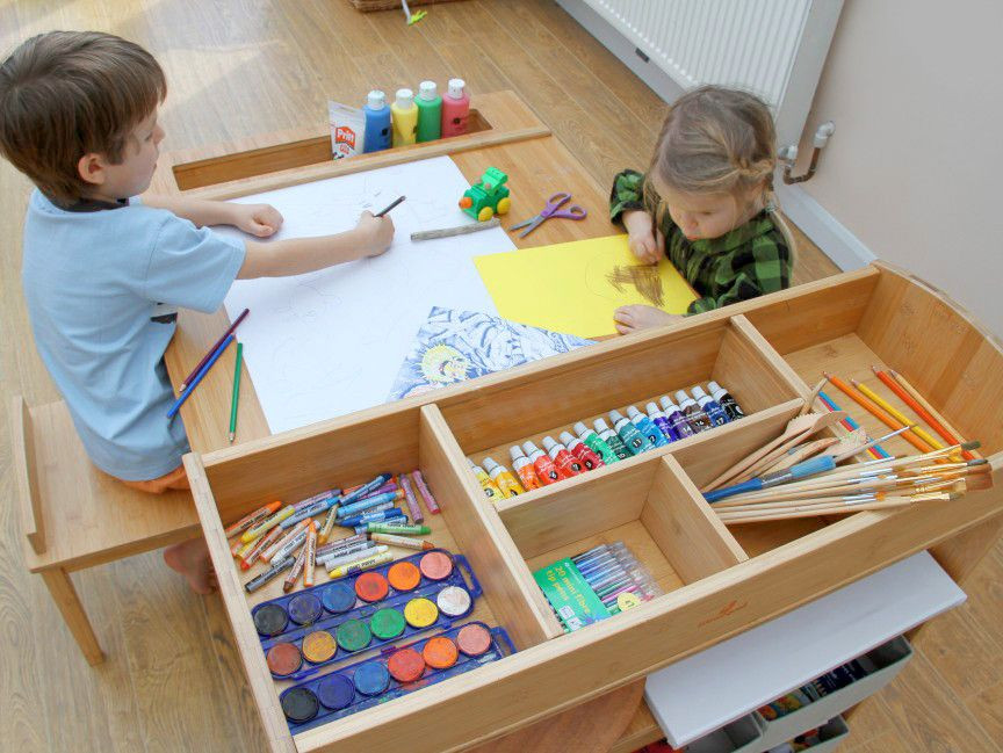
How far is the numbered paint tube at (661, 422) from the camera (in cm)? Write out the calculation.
Opposite edges: (648, 402), (675, 441)
True size ≈ 6.7 cm
Apparent size = √((675 - 648)² + (441 - 402)²) = 47 px
Focal length ≈ 870 px
Depth = focal length × true size / apparent size = 870 × 6.7 / 47 = 124.0 cm
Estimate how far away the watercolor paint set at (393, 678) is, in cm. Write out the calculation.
Opposite edges: (284, 714), (506, 630)
True size ≈ 27.4 cm
Apparent size = √((506 - 284)² + (714 - 630)²) = 237 px
Depth = focal length × true size / apparent size = 870 × 27.4 / 237 = 100.6 cm
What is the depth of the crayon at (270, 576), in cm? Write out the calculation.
Opposite edges: (245, 590), (296, 557)
True size ≈ 7.5 cm
Apparent size = √((296 - 245)² + (590 - 557)²) = 61 px
Depth = focal length × true size / apparent size = 870 × 7.5 / 61 = 107.0 cm
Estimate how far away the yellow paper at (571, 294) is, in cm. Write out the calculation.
Opposite edges: (494, 306), (682, 277)
True size ≈ 32.3 cm
Apparent size = √((682 - 494)² + (306 - 277)²) = 190 px
Depth = focal length × true size / apparent size = 870 × 32.3 / 190 = 147.9 cm
